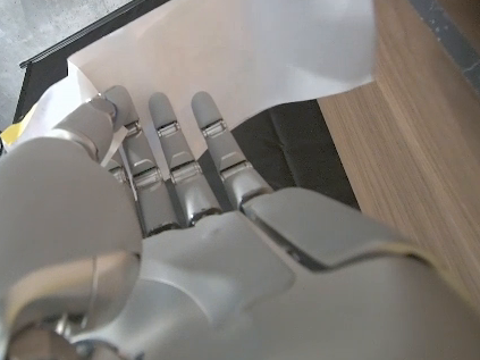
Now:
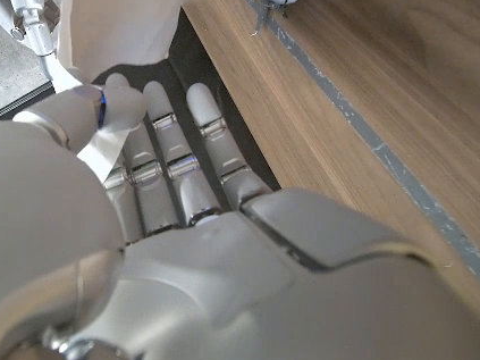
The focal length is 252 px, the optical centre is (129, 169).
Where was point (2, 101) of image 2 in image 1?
[51, 41]
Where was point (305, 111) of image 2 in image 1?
[382, 39]
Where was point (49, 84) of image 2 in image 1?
[96, 24]
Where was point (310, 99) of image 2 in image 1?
[391, 21]
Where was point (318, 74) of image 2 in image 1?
out of view
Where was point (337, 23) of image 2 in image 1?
out of view
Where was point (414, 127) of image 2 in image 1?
out of view
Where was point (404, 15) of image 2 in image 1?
out of view
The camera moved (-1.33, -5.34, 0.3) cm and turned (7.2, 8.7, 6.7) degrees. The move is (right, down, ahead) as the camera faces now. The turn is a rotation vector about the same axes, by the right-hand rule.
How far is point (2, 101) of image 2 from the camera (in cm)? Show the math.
In image 1: (51, 41)
Lens distortion: small, but non-square pixels can throw off triangulation
Depth ~ 106.2 cm
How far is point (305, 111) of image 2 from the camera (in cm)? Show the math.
In image 1: (382, 39)
Lens distortion: small, but non-square pixels can throw off triangulation
Depth ~ 33.3 cm
